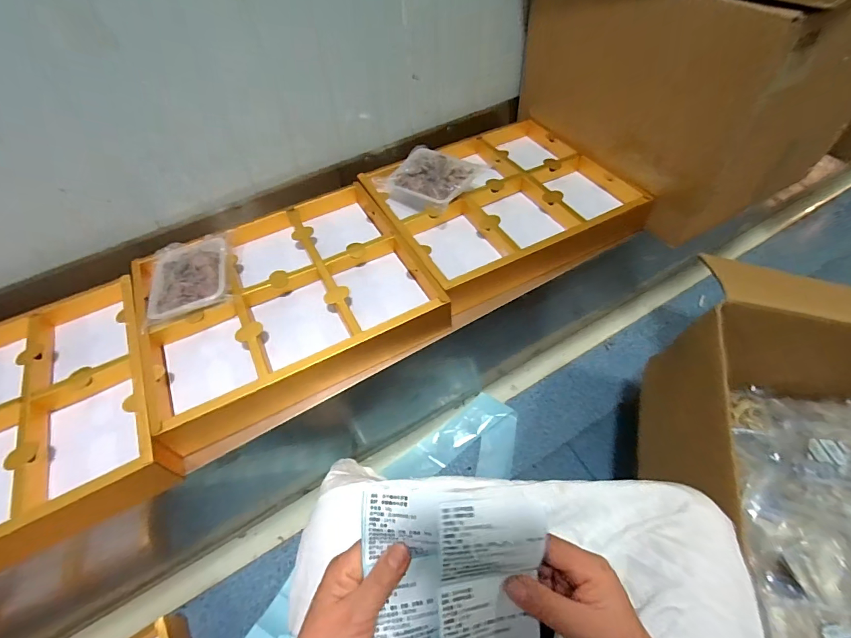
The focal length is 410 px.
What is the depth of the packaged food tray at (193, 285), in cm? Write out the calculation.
Edge pixels: (224, 236), (148, 325)
True span ≈ 20.1 cm
Apparent span = √((224 - 148)² + (325 - 236)²) = 117 px
Distance = focal length × true span / apparent span = 410 × 20.1 / 117 = 70.4 cm
